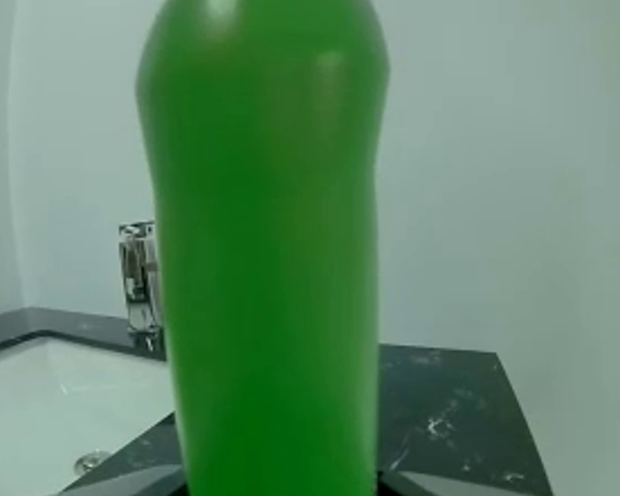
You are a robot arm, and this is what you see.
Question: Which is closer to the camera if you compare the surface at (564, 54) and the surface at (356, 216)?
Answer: The surface at (356, 216).

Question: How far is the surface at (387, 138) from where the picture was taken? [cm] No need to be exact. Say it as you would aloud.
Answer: Forty-four centimetres.

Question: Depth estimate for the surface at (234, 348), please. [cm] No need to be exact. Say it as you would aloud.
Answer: Six centimetres.

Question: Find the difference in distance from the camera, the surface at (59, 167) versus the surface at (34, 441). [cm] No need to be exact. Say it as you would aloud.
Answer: Thirty-one centimetres.

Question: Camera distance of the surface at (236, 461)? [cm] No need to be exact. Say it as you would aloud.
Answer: Six centimetres.

